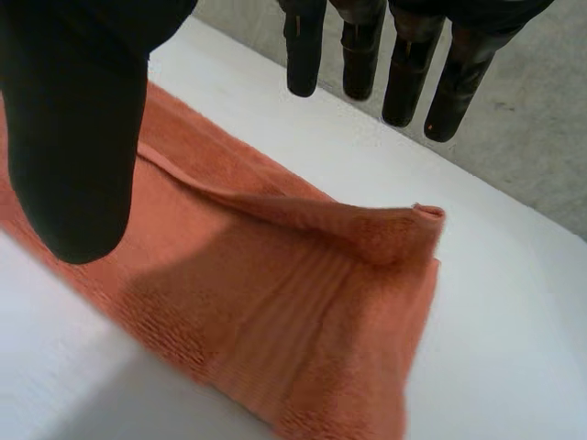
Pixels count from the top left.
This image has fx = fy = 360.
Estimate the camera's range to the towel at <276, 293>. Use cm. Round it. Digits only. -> 20
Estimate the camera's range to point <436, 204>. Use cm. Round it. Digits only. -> 41
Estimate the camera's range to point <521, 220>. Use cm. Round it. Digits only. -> 50
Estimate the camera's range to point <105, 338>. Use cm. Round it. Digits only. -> 15
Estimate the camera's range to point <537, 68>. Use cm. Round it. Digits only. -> 50
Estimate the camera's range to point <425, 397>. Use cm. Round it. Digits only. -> 19
